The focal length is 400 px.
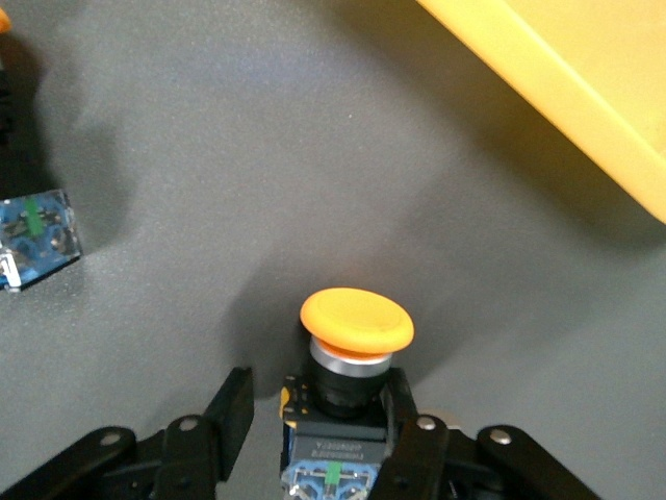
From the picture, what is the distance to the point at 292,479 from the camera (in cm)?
13.8

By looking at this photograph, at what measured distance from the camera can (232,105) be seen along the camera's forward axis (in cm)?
13.5

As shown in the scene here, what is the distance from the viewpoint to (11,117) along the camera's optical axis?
0.378 feet

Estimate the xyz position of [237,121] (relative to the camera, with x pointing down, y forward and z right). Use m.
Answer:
(-0.044, 0.137, -0.033)

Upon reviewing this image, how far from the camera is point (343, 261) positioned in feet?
0.50

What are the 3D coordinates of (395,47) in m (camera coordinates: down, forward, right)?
(-0.069, 0.136, 0.020)

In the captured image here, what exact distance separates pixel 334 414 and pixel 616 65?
0.16 m

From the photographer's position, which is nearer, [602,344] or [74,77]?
[74,77]

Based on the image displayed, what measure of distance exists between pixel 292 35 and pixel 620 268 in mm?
159

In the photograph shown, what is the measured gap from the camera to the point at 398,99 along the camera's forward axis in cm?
14.1

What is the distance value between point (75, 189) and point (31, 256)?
0.03 metres

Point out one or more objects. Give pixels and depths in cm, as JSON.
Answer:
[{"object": "yellow button", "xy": [354, 324], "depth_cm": 12.9}]

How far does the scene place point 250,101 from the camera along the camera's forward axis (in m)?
0.14

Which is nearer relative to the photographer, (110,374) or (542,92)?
(542,92)

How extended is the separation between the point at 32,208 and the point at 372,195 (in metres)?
0.11

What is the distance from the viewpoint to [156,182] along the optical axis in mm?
138

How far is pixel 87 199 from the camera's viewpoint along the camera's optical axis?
0.14m
